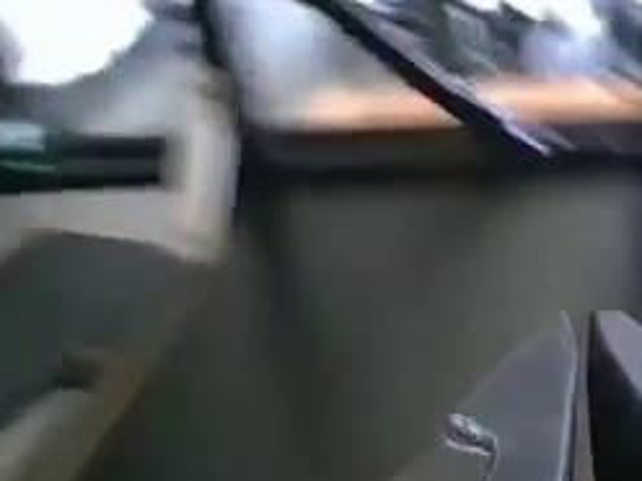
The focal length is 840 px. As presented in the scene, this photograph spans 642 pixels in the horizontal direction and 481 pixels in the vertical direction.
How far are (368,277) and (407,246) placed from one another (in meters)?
0.04

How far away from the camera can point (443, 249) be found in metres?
0.60

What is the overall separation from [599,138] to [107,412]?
43.0cm

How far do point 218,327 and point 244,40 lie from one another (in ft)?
0.82

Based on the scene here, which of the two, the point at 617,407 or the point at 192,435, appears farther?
the point at 192,435

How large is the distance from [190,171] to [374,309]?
0.683 ft

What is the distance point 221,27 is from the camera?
0.68 metres

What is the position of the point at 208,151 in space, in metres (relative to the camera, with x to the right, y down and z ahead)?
(-0.083, -0.070, 0.690)

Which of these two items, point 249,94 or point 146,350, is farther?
point 249,94

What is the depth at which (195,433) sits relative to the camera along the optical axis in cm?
49.0

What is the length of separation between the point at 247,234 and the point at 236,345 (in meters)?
0.14

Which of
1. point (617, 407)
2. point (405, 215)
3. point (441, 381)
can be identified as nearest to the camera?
point (617, 407)

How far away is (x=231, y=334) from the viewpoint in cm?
56.3

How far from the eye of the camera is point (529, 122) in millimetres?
704

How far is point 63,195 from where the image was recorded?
815mm

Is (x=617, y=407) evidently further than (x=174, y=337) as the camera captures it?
No

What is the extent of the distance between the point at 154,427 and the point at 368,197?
26.6 centimetres

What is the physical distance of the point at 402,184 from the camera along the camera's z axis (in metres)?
0.69

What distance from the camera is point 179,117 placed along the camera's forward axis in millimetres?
695

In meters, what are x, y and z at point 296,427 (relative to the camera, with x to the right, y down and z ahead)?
(-0.011, 0.101, 0.473)

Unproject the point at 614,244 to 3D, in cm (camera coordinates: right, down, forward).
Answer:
(20.0, 0.3, 55.2)

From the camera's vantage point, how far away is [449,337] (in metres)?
0.51

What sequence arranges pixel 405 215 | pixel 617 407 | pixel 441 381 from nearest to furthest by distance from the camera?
pixel 617 407, pixel 441 381, pixel 405 215
